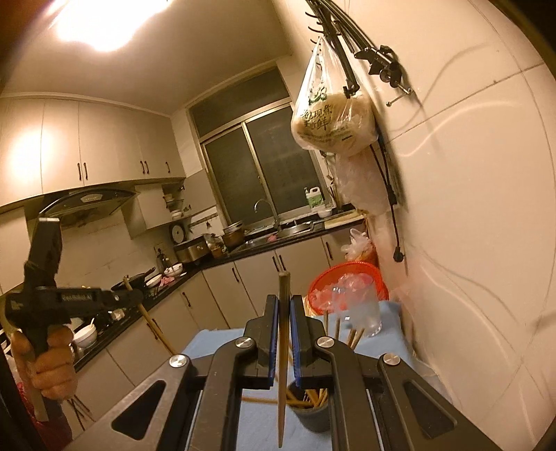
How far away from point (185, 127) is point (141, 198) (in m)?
1.047

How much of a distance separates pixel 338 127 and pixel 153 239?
2.105 meters

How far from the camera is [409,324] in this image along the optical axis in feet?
2.324

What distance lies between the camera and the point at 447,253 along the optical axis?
31.7 centimetres

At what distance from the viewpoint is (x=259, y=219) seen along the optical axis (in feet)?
7.396

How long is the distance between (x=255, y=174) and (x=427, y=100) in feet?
6.706

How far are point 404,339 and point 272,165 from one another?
6.559ft

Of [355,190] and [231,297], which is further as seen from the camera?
[231,297]

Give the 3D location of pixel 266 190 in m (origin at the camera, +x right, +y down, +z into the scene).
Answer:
(-0.148, -0.560, 2.133)

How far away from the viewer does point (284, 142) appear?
1988 millimetres

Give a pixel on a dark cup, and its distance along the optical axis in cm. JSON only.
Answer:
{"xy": [315, 415], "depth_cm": 24.9}

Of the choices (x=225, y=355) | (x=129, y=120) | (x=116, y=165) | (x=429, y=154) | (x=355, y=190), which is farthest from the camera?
(x=129, y=120)

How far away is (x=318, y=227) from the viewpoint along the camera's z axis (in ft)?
5.182

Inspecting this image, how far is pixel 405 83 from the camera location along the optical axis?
233 millimetres

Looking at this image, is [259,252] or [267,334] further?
[259,252]

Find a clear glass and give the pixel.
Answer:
[363, 312]

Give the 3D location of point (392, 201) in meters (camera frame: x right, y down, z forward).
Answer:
(0.321, -0.125, 0.544)

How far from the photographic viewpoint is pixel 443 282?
35.7cm

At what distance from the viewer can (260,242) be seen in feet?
5.968

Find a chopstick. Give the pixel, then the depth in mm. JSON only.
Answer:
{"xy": [283, 333], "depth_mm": 114}
